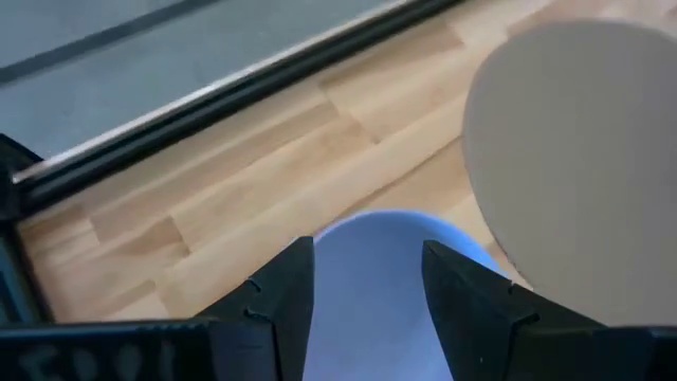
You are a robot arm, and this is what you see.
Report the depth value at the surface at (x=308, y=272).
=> 88 mm
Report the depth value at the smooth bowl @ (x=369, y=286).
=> 250 mm
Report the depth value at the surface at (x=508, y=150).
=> 333 mm
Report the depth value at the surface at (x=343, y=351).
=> 248 mm
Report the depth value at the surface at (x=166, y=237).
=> 276 mm
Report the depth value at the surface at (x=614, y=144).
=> 346 mm
